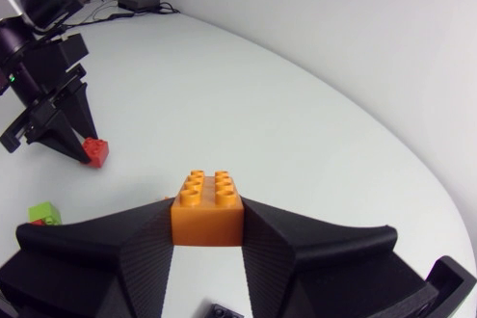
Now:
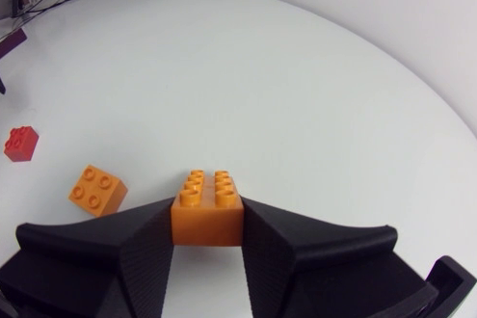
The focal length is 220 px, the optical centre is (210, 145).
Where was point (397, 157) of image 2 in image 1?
[362, 204]
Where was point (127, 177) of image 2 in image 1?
hidden
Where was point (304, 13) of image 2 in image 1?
[308, 78]
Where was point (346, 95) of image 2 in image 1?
[331, 158]
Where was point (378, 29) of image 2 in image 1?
[368, 96]
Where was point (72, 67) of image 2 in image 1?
[125, 107]
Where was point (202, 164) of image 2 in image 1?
hidden
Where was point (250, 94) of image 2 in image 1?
[266, 156]
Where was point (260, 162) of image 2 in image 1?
[271, 203]
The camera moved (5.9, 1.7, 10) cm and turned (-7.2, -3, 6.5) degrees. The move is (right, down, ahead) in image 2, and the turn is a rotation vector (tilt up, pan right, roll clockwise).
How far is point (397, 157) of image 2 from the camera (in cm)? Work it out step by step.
Match in image 1: (362, 204)
Lens distortion: too large to triangulate
Depth by eye: about 17.5 cm
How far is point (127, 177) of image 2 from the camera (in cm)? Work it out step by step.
Match in image 1: hidden, so can't triangulate
Depth by eye: about 16.3 cm
